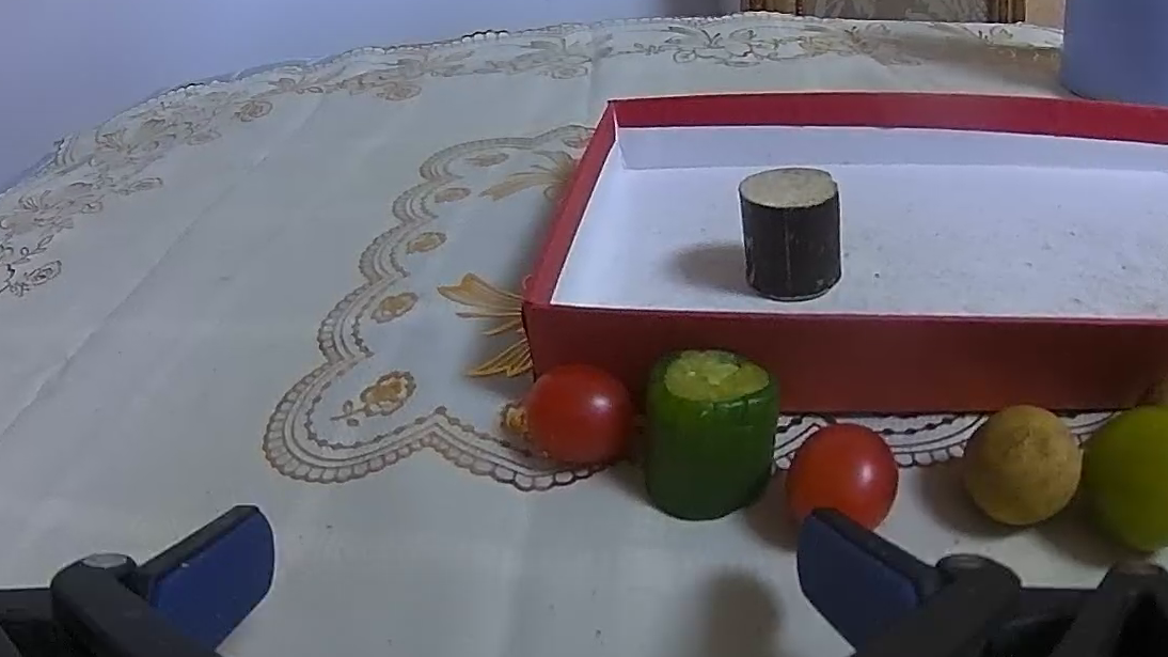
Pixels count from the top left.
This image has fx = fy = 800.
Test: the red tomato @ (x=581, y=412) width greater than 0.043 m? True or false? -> false
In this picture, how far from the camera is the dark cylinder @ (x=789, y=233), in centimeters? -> 24.4
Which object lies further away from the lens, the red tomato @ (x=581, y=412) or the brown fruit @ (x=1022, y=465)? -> red tomato
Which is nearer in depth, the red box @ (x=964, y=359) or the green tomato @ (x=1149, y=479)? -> green tomato
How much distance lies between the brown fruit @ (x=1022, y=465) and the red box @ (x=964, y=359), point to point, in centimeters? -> 4.1
